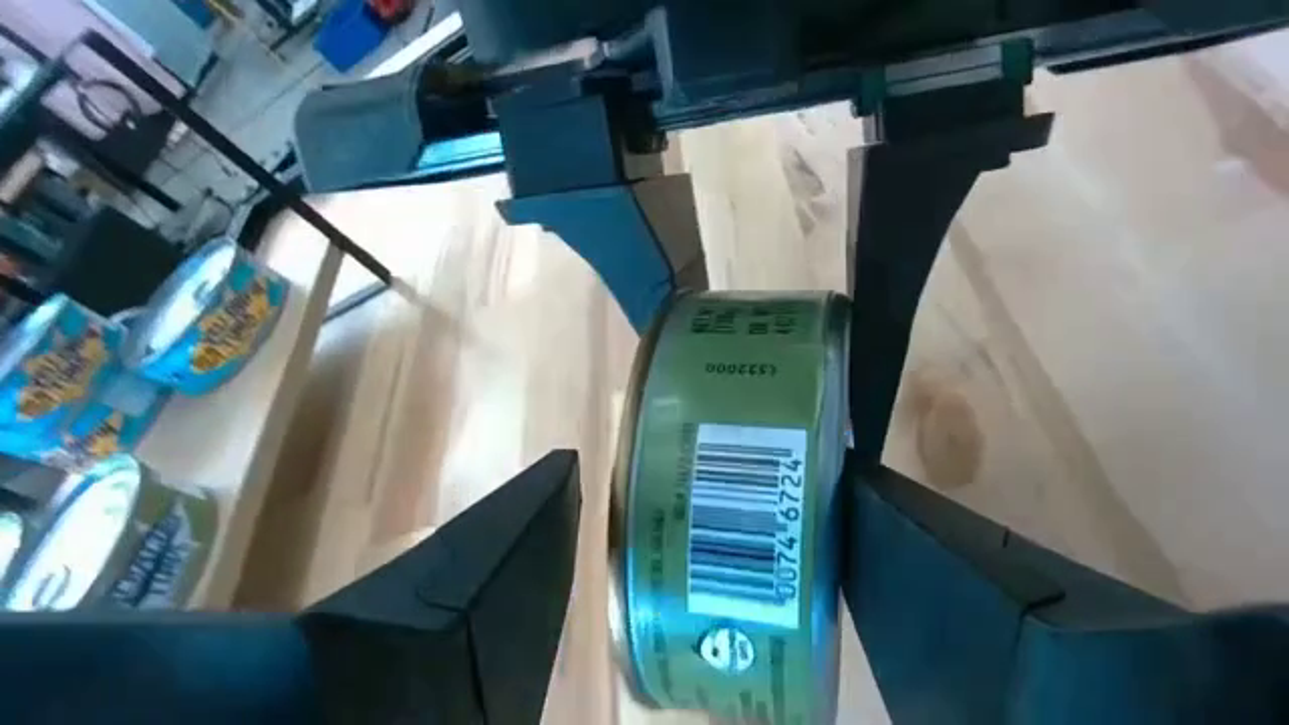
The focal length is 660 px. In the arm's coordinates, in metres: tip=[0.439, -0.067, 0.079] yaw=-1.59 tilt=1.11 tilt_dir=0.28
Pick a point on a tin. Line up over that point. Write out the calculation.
Tin: at (736, 494)
Going straight down, the gripper lands at: (708, 482)
Gap right in the image ≈ 0.010 m
Gap up in the image ≈ -0.012 m
Image right, in the arm's axes = (cos(yaw), sin(yaw)) = (cos(-1.59), sin(-1.59)) = (-0.019, -1.000)
Image up, in the arm's axes = (-sin(yaw), cos(yaw)) = (1.000, -0.019)
Move = gap right · image right + gap up · image up = 0.010 · (-0.019, -1.000) + (-0.012) · (1.000, -0.019) = (-0.012, -0.010) m
Target = tip + move = (0.439, -0.067) + (-0.012, -0.010) = (0.427, -0.077) m
Distance to move = √((-0.012)² + (-0.010)²) = 0.016 m
Lined up before moving (within 0.02 m)? 0.016 < 0.02, so yes
